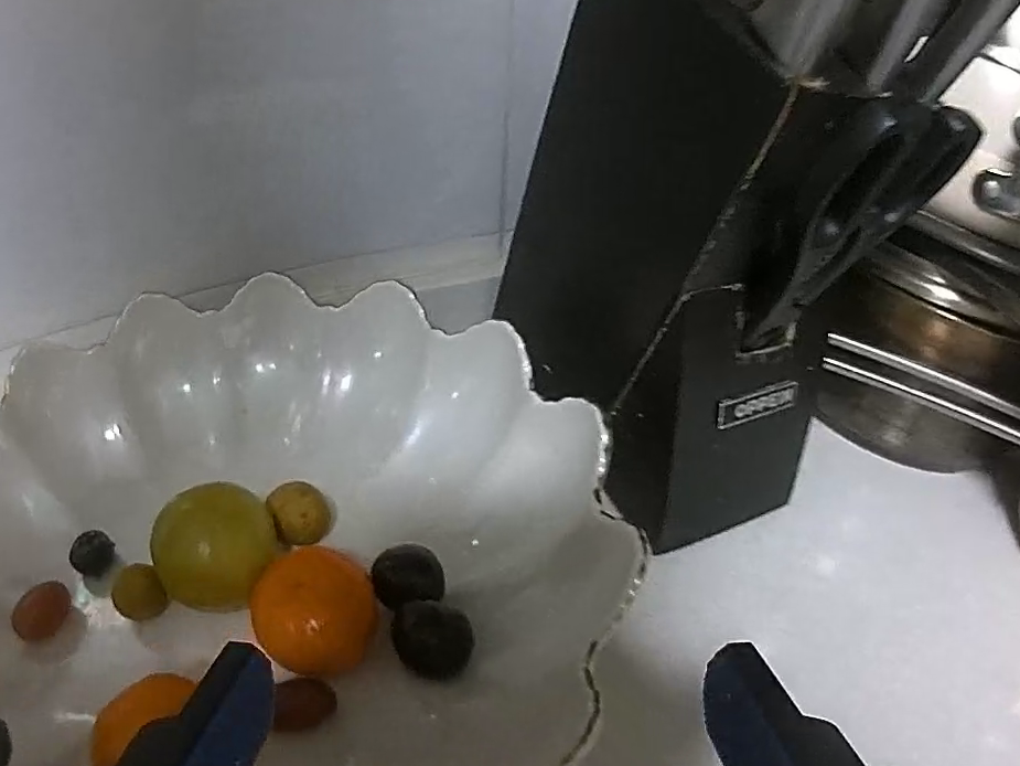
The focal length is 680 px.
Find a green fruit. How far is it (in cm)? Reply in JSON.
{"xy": [212, 540], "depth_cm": 22.0}
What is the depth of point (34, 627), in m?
0.219
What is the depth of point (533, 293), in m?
0.305
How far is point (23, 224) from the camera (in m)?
0.252
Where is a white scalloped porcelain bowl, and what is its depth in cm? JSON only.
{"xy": [426, 435], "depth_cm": 29.4}
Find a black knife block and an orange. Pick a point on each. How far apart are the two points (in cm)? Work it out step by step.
Black knife block: at (665, 181), depth ≈ 19.8 cm
Orange: at (315, 595), depth ≈ 21.4 cm
Offset in the image plane ≈ 17.3 cm
Depth offset = 21.4 - 19.8 = 1.6 cm
Distance = √(offset in the image plane² + depth offset²) = √(17.3² + 1.6²) = 17.4 cm
